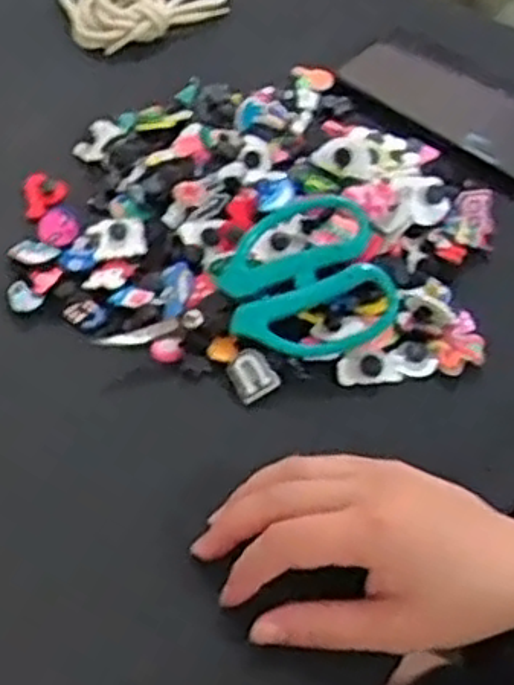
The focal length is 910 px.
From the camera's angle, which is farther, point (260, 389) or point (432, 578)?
point (260, 389)

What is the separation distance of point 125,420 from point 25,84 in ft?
1.404

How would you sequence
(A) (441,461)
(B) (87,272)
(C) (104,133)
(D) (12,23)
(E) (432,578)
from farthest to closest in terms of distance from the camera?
(A) (441,461) → (D) (12,23) → (C) (104,133) → (B) (87,272) → (E) (432,578)

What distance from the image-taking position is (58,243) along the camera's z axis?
538 mm

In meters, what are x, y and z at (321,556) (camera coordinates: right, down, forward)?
(0.026, 0.088, 0.383)

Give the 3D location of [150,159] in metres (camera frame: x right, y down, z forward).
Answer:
(-0.067, -0.113, 0.560)

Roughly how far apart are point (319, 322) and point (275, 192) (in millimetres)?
84

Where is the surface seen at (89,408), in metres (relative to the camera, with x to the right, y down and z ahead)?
(-0.093, 0.036, 0.499)

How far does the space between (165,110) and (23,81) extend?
257mm

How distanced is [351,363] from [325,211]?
0.085 m

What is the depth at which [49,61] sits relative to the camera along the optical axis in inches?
30.97

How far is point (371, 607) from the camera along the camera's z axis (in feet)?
1.270

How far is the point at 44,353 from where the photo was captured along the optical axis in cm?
50.5

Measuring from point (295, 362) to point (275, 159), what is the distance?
0.456 feet

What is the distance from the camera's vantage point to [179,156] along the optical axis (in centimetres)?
54.6

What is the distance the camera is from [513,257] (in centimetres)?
80.0

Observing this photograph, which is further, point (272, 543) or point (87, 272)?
point (87, 272)

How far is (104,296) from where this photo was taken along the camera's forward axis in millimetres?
513

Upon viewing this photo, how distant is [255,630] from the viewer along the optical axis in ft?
1.289

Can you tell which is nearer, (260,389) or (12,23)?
(260,389)

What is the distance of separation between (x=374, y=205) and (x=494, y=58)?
0.880 feet

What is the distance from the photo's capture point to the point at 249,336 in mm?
476

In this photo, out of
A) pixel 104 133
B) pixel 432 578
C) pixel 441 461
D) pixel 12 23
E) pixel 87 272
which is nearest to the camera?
pixel 432 578
